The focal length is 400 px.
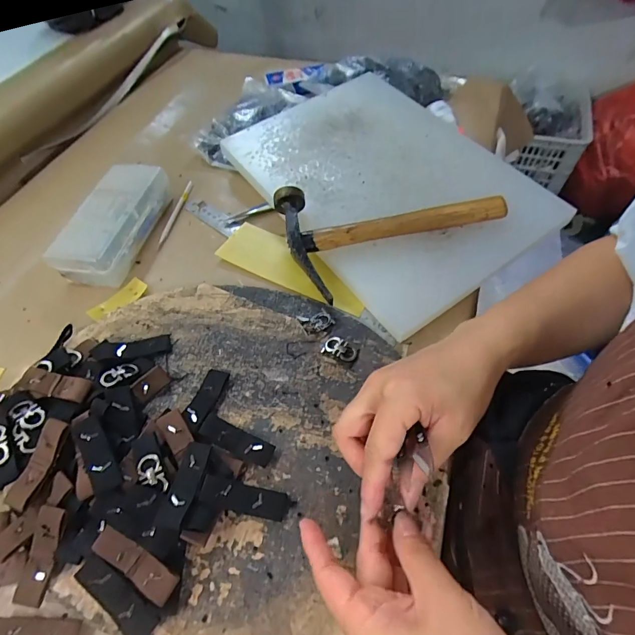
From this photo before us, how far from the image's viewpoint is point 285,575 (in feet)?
0.90

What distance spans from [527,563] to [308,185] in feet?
1.38

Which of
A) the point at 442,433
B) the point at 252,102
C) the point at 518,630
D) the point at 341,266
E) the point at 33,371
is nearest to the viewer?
the point at 442,433

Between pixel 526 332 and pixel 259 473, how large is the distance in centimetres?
22.5

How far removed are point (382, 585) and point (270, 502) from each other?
0.10 meters

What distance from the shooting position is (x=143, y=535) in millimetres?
276

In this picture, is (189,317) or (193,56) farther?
(193,56)

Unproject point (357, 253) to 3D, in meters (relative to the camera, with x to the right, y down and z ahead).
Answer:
(0.042, -0.068, 0.426)

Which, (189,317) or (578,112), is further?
(578,112)

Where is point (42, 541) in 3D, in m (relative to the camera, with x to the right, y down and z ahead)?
(-0.194, 0.157, 0.283)

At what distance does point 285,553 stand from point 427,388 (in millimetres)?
157

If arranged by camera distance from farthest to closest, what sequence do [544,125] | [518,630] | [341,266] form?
[544,125]
[341,266]
[518,630]

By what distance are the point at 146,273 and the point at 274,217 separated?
6.53 inches

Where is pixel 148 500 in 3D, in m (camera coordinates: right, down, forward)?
(-0.118, 0.128, 0.282)

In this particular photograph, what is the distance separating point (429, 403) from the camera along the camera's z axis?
0.801 ft

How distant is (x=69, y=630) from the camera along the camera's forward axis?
0.896 feet

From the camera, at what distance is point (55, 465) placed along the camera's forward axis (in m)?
0.30

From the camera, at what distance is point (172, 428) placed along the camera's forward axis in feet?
1.03

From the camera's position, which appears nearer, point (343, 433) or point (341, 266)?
point (343, 433)

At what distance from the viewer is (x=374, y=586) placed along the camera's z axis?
0.740 ft

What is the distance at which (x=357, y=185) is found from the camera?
482 millimetres

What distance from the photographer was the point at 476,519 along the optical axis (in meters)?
0.33

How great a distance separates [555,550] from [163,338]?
1.130ft
